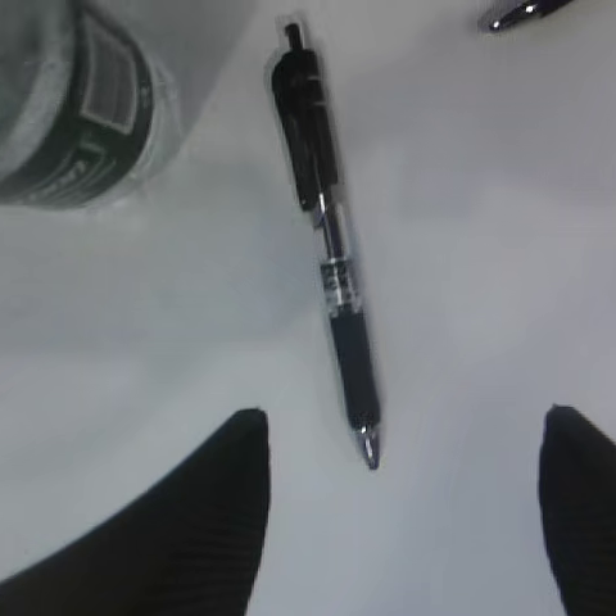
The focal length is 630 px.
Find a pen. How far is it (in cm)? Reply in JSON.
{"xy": [298, 89], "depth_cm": 19.9}
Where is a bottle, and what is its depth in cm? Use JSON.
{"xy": [81, 118], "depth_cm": 13.5}
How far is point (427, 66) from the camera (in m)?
0.209
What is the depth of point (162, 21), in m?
0.202
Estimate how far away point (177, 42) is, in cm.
20.3
